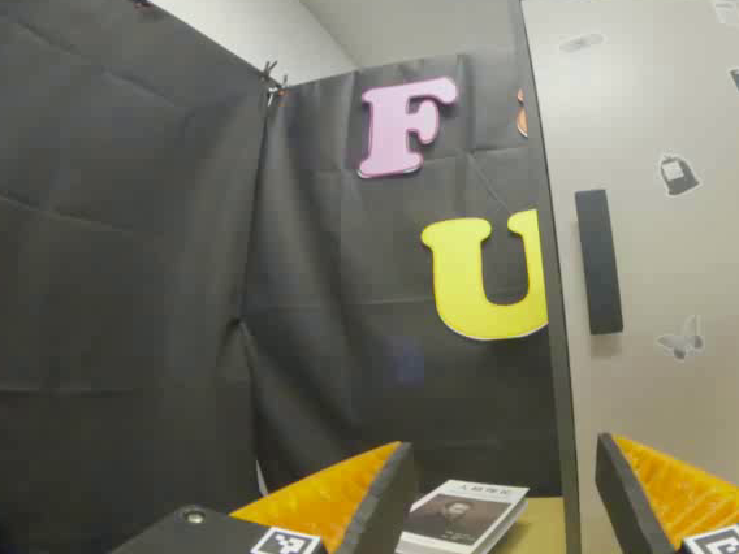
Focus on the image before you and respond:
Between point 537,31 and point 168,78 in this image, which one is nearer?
point 537,31

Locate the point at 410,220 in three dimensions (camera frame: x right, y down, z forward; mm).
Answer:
(102, -163, 1050)

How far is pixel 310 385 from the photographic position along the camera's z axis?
1075 millimetres

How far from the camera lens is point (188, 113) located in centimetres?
103.2

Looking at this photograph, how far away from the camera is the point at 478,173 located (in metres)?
1.013

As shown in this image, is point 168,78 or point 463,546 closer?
point 463,546

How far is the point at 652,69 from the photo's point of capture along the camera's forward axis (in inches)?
14.12

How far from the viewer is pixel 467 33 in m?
2.325

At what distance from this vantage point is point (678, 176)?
33.8cm

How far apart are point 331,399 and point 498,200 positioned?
72.3cm

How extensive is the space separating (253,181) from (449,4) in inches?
75.33

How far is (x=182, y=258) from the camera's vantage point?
3.283ft

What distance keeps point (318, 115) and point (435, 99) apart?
0.381 m

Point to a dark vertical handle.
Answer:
(599, 263)

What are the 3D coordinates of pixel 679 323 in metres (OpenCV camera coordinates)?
(0.301, 0.060, 0.326)

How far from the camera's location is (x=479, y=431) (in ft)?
2.938

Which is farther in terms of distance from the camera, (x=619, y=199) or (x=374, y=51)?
(x=374, y=51)

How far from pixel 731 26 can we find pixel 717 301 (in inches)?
18.02
